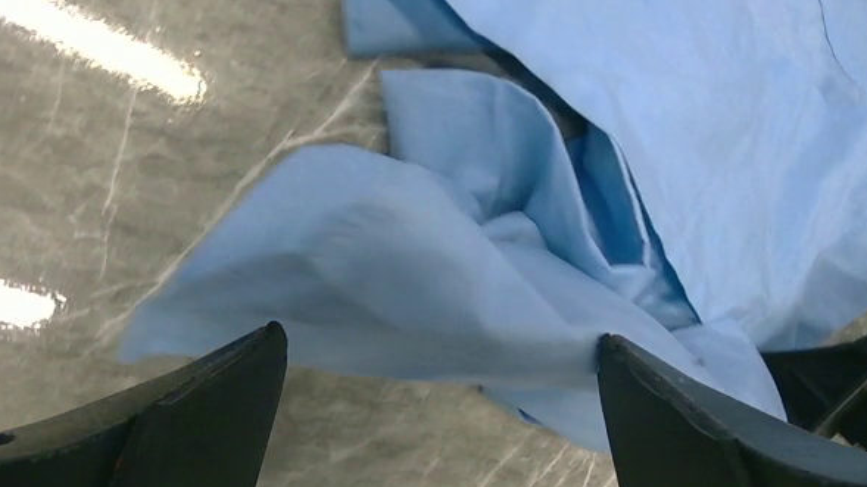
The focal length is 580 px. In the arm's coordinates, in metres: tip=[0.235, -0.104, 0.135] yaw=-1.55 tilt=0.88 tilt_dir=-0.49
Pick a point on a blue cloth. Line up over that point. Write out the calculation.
Blue cloth: at (741, 200)
Spot straight below the gripper: (308, 278)
Offset right in the picture ≈ 0.262 m
Offset up in the picture ≈ 0.035 m
Picture right, in the arm's axes = (cos(yaw), sin(yaw)) = (cos(-1.55), sin(-1.55)) = (0.021, -1.000)
Picture up, in the arm's axes = (-sin(yaw), cos(yaw)) = (1.000, 0.021)
Move = offset right × picture right + offset up × picture up = 0.262 × (0.021, -1.000) + 0.035 × (1.000, 0.021) = (0.041, -0.261) m
Goal = tip + move = (0.235, -0.104) + (0.041, -0.261) = (0.276, -0.365) m
Length of the move = √(0.041² + (-0.261)²) = 0.264 m
Lined up already (within 0.02 m)? 0.264 ≥ 0.02, so no
